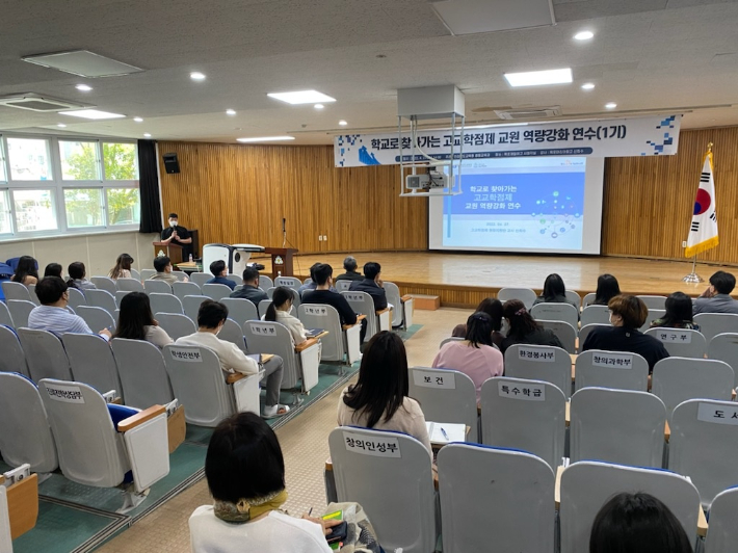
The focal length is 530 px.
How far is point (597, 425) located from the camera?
9.08ft

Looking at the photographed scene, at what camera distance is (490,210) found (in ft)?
41.2

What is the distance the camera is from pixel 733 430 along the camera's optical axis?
2.48 m

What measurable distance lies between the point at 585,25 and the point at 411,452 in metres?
3.41

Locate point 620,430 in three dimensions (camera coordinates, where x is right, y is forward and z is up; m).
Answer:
(1.29, 2.72, -0.80)

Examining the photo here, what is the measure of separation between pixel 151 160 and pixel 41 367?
9.33 m

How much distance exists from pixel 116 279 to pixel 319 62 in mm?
4696

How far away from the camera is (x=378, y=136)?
1011 cm

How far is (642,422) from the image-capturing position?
2.65m

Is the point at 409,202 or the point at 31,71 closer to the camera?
the point at 31,71

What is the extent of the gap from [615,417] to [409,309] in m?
5.01

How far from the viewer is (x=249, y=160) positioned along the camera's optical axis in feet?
45.6

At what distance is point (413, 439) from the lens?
2.09 m

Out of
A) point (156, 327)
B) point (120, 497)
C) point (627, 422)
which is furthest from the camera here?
point (156, 327)

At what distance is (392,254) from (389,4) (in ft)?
36.0

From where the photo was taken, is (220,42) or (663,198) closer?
(220,42)

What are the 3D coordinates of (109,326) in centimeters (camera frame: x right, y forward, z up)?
(-256, 521, -50)

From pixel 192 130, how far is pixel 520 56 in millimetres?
7847

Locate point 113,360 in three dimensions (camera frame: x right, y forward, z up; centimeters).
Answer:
(-193, 399, -63)

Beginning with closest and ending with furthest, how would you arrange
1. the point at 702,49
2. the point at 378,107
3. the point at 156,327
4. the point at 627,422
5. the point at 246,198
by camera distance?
the point at 627,422 < the point at 156,327 < the point at 702,49 < the point at 378,107 < the point at 246,198

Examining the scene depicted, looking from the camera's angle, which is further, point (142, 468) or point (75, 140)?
point (75, 140)

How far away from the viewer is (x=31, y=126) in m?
9.10

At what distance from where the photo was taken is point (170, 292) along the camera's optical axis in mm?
6914
